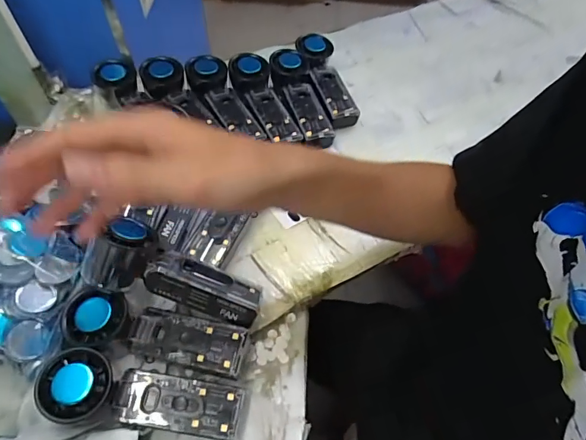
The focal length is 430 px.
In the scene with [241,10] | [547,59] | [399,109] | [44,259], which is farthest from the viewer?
[241,10]

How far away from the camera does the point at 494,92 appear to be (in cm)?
65.2

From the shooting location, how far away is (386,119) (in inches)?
24.11

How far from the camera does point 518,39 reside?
0.743m

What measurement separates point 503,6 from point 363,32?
288 millimetres

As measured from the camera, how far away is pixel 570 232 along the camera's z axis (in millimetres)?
295

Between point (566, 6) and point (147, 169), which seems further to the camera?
point (566, 6)

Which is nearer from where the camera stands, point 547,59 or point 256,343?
point 256,343

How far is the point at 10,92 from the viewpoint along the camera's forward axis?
59.5 cm

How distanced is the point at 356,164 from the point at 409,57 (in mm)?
465

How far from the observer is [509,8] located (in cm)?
80.2

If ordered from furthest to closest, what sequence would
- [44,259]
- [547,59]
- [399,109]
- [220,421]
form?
[547,59], [399,109], [44,259], [220,421]

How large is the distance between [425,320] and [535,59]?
18.92 inches

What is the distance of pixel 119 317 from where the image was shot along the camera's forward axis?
39.0 cm

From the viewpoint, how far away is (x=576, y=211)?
0.290m

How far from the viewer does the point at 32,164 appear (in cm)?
22.6

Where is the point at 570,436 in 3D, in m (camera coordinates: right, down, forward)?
(0.169, 0.132, 0.260)

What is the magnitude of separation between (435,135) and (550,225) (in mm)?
303

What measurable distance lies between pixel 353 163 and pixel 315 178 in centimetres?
5.5

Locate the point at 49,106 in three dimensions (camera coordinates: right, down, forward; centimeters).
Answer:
(-36.6, -17.1, 63.9)

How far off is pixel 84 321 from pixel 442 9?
777 mm

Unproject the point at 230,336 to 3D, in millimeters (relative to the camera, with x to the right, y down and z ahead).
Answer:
(-56, 105, 383)

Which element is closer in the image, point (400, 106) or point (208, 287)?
point (208, 287)
